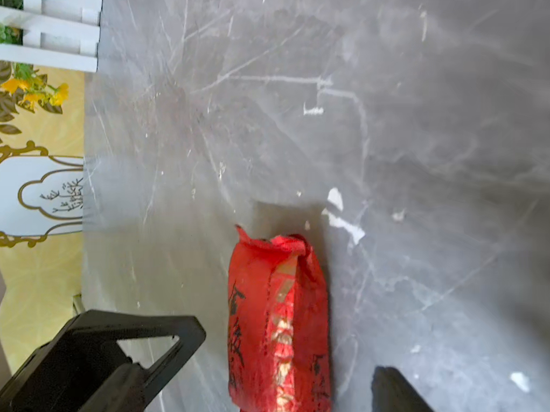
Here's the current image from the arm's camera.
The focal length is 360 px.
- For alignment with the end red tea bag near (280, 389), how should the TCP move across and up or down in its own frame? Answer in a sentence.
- Shift 1.2 centimeters right and 5.0 centimeters down.
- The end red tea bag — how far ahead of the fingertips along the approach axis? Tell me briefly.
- 3.4 centimeters along the approach axis.
